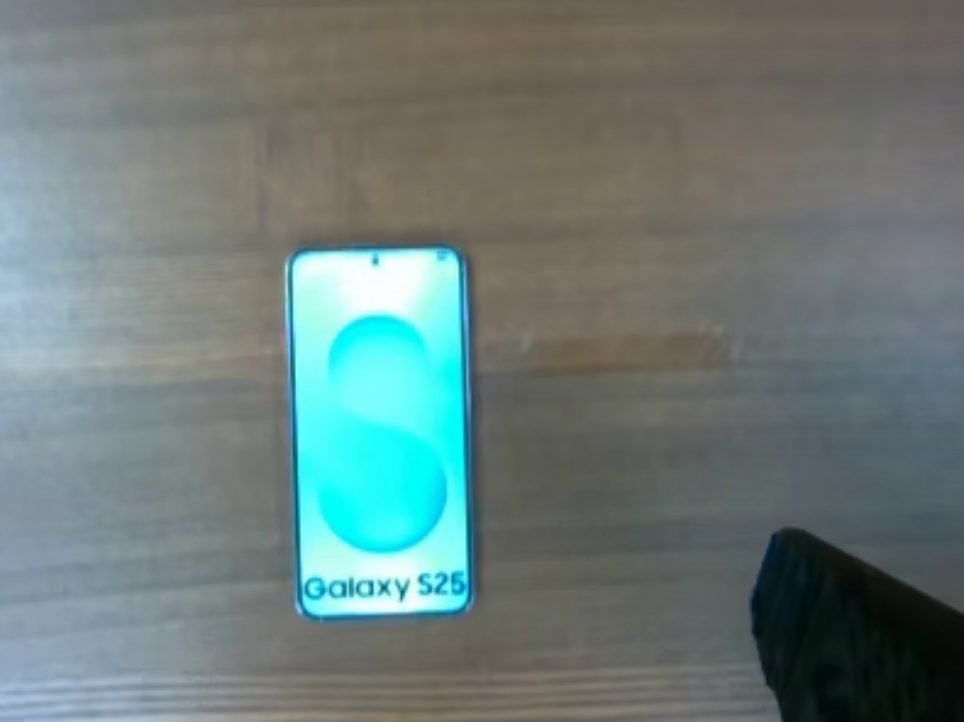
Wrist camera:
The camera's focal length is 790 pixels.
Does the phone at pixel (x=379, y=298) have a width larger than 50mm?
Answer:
yep
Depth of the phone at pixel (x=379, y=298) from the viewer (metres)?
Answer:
I'd say 0.319m.
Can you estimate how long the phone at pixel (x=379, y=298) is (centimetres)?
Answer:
About 14.9cm.
